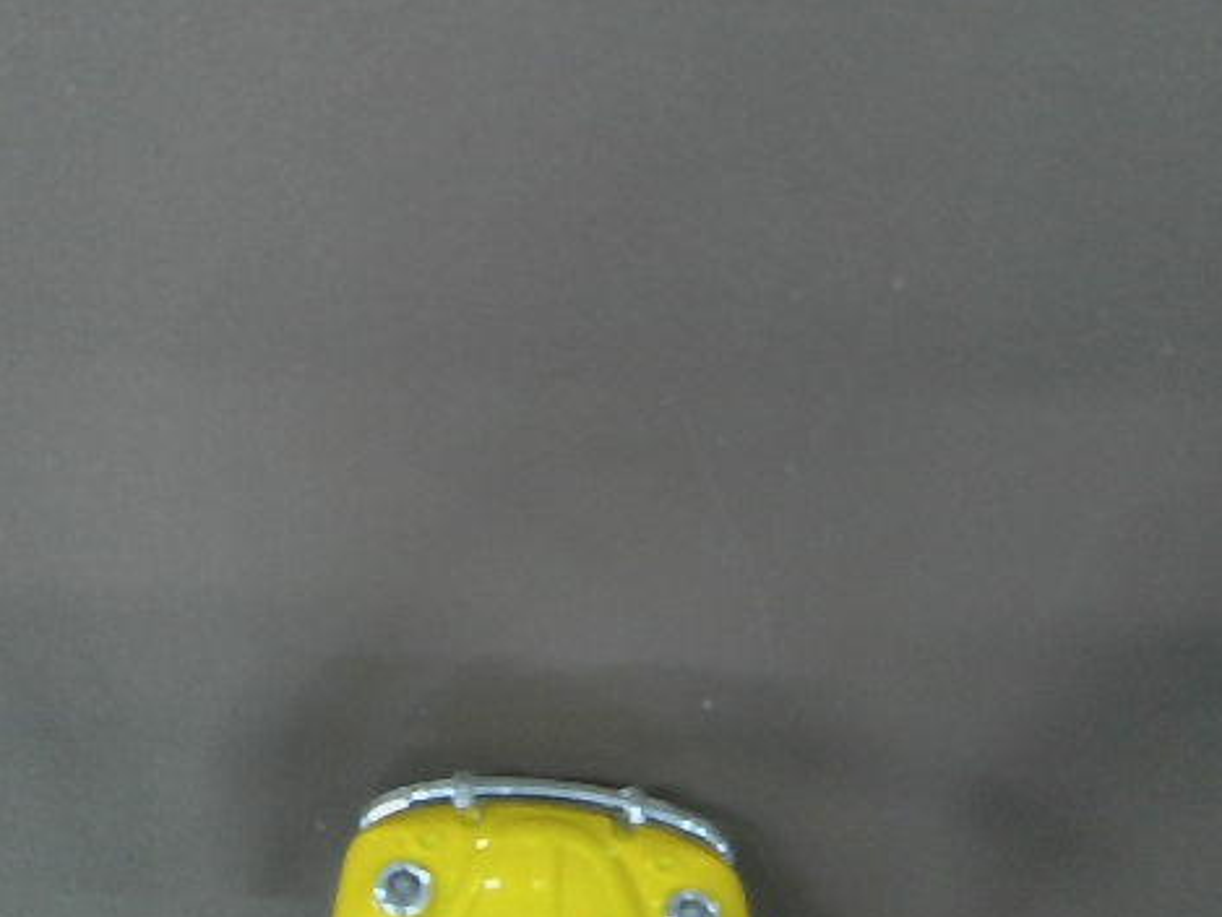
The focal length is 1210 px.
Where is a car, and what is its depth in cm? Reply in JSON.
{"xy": [454, 853], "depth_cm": 13.6}
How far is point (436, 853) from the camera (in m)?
0.137
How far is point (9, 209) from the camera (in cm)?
13.8
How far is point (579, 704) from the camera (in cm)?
14.6
